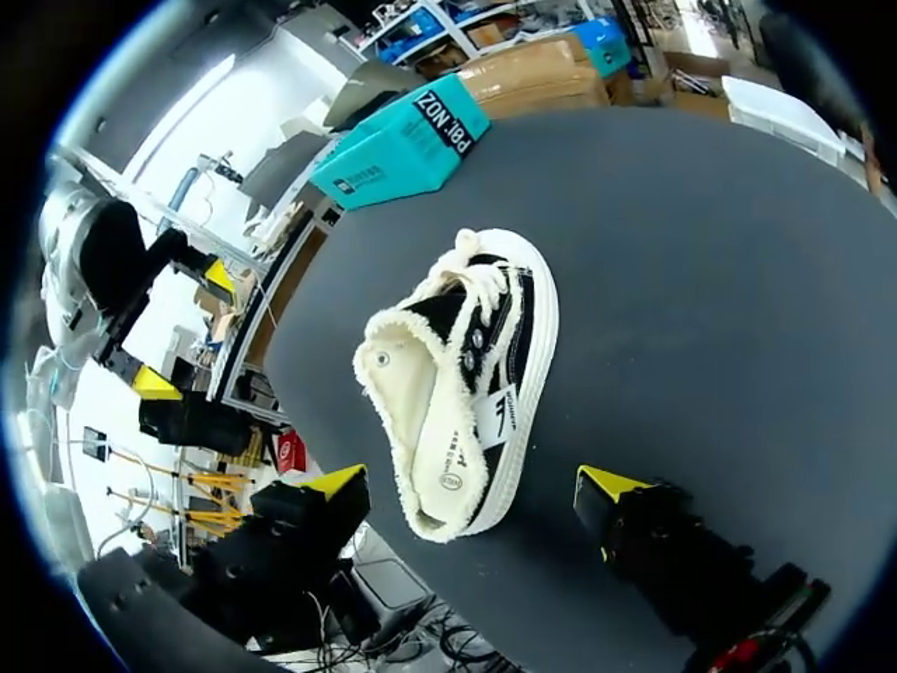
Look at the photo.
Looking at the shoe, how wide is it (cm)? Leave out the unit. 14.1
